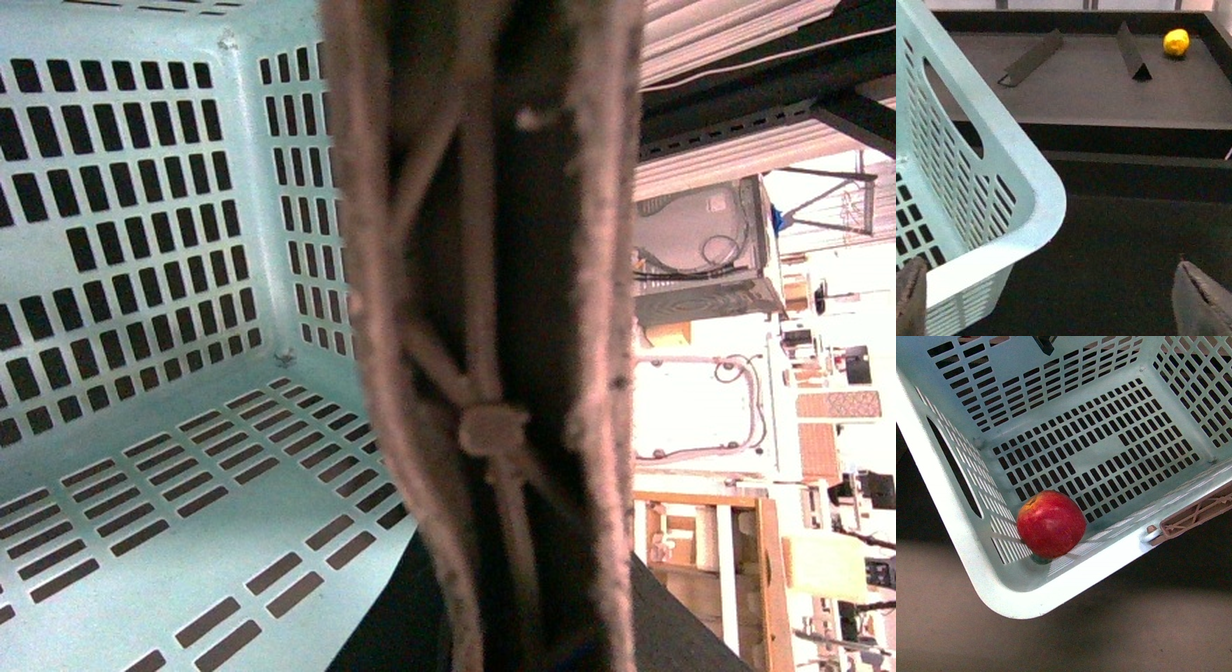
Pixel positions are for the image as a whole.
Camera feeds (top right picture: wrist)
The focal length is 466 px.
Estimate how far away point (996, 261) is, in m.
0.225
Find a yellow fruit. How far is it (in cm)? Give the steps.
Position in the image: (1174, 42)
Edge pixels: (1176, 28), (1176, 59)
Size in pixels = 59 - 28 = 31 px
Actual size ~ 7.2 cm
Depth = focal length * actual size / size in pixels = 466 * 7.2 / 31 = 108.2 cm
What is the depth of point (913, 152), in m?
0.504
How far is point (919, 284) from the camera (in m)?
0.094
